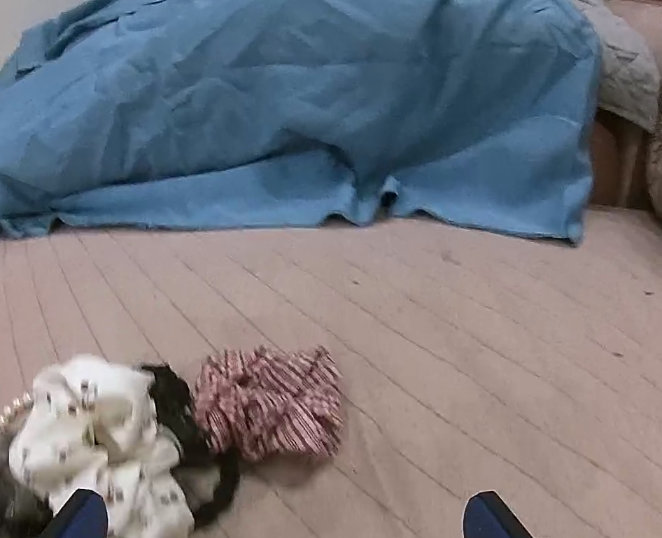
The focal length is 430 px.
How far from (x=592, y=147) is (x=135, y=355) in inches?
22.85

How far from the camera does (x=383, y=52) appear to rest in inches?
16.21

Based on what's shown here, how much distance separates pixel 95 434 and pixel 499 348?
24.8 cm

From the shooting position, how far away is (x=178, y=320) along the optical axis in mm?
309

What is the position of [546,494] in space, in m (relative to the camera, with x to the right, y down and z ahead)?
(0.117, 0.109, 0.181)

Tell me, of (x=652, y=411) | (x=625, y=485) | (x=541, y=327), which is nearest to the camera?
(x=625, y=485)

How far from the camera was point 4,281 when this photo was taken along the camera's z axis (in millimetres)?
388

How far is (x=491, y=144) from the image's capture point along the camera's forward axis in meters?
0.454

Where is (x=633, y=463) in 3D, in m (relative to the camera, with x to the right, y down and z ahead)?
(0.185, 0.100, 0.190)

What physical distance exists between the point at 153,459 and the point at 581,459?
0.224 meters

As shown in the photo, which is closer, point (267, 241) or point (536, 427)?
point (536, 427)

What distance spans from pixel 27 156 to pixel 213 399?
1.561 ft

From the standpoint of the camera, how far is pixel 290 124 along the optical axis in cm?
44.2

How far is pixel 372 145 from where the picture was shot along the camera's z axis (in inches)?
18.11

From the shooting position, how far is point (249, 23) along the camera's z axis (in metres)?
0.412

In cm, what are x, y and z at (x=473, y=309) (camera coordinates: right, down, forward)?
(10.7, 2.7, 31.0)

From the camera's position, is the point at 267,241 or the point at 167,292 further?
the point at 267,241

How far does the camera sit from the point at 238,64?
16.70 inches

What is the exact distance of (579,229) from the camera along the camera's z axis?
0.415 m

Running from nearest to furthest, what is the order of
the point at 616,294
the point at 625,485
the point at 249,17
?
the point at 625,485, the point at 616,294, the point at 249,17

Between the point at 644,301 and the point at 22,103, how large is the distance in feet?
2.834

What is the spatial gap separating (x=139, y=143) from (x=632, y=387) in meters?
0.533

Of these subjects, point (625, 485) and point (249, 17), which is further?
point (249, 17)
